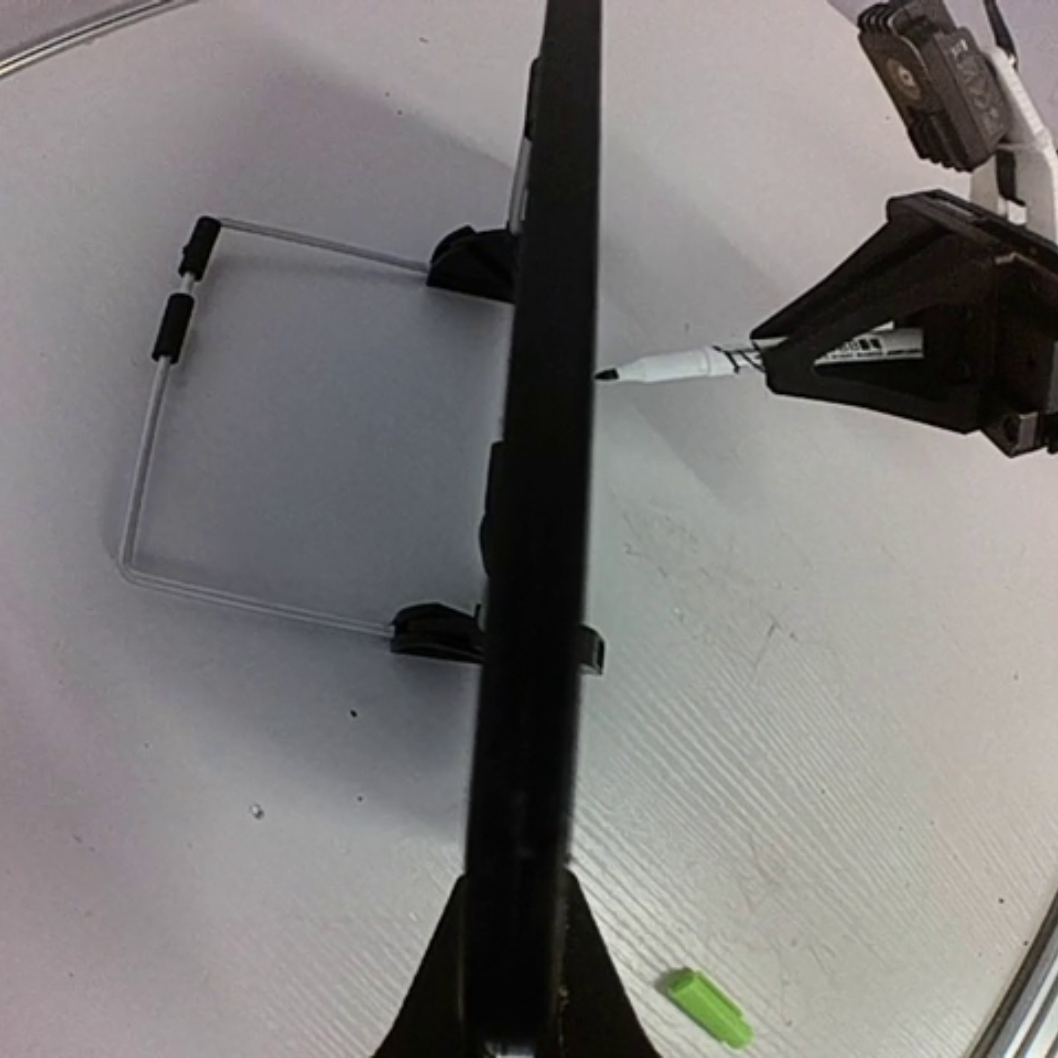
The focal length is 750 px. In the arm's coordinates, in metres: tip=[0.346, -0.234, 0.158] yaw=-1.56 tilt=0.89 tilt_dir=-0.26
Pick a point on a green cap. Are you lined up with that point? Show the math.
Green cap: at (706, 1008)
Where the gripper would land if lowered straight down: (379, 847)
Gap right in the image ≈ 0.120 m
Gap up in the image ≈ -0.066 m
Image right, in the arm's axes = (cos(yaw), sin(yaw)) = (cos(-1.56), sin(-1.56)) = (0.011, -1.000)
Image up, in the arm's axes = (-sin(yaw), cos(yaw)) = (1.000, 0.011)
Move = gap right * image right + gap up * image up = 0.120 * (0.011, -1.000) + (-0.066) * (1.000, 0.011) = (-0.065, -0.121) m
Goal = tip + move = (0.346, -0.234) + (-0.065, -0.121) = (0.281, -0.355) m
Length of the move = sqrt((-0.065)^2 + (-0.121)^2) = 0.137 m
Lined up (within 0.02 m)? 0.137 >= 0.02, so no
